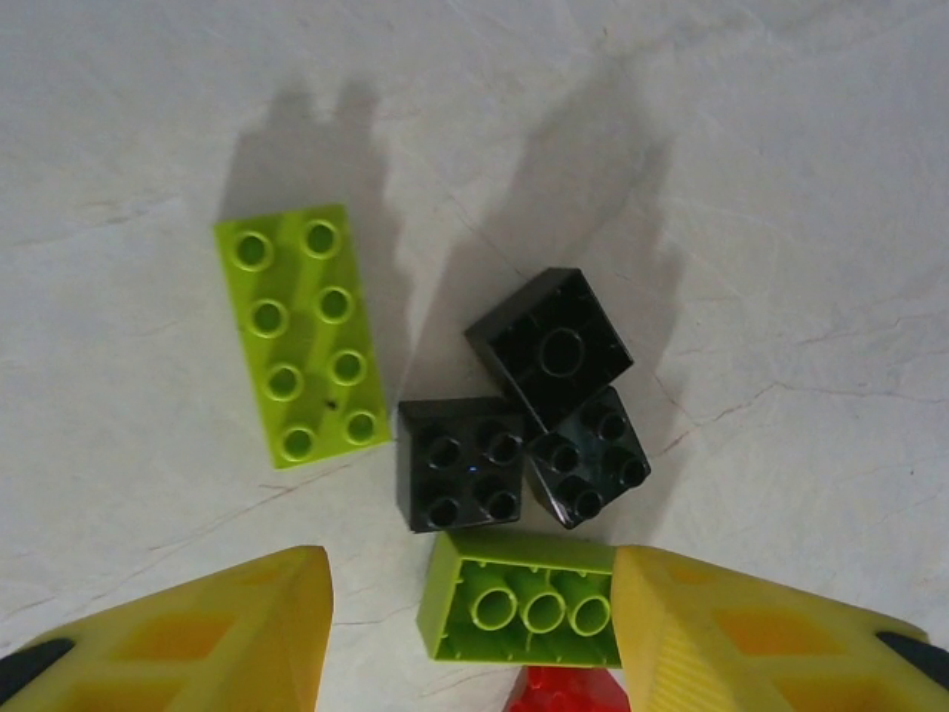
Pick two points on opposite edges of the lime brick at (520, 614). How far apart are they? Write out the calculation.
Real span ≈ 3.6 cm
Edge pixels: (518, 662), (524, 532)
Apparent span = √((524 - 518)² + (662 - 532)²) = 130 px
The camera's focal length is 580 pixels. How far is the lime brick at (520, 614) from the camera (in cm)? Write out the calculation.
Distance = focal length · real span / apparent span = 580 · 3.6 / 130 = 16.1 cm
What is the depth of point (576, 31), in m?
0.164
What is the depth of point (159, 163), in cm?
13.8
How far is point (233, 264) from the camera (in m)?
0.137
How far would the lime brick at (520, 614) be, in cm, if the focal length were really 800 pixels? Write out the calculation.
Distance = focal length · real span / apparent span = 800 · 3.6 / 130 = 22.2 cm
